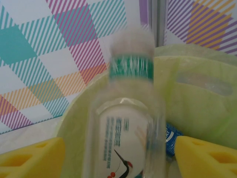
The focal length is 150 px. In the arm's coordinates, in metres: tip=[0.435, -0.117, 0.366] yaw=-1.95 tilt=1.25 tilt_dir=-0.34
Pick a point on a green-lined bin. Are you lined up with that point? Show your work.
Green-lined bin: pixel (192, 96)
Spot straight below the gripper: (120, 148)
Offset right in the image ≈ 0.117 m
Offset up in the image ≈ 0.132 m
Image right, in the arm's axes = (cos(yaw), sin(yaw)) = (cos(-1.95), sin(-1.95)) = (-0.370, -0.929)
Image up, in the arm's axes = (-sin(yaw), cos(yaw)) = (0.929, -0.370)
Move = offset right × image right + offset up × image up = 0.117 × (-0.370, -0.929) + 0.132 × (0.929, -0.370) = (0.079, -0.158) m
Goal = tip + move = (0.435, -0.117) + (0.079, -0.158) = (0.514, -0.275) m
Length of the move = √(0.079² + (-0.158)²) = 0.177 m
Lined up (within 0.02 m)? 0.177 ≥ 0.02, so no
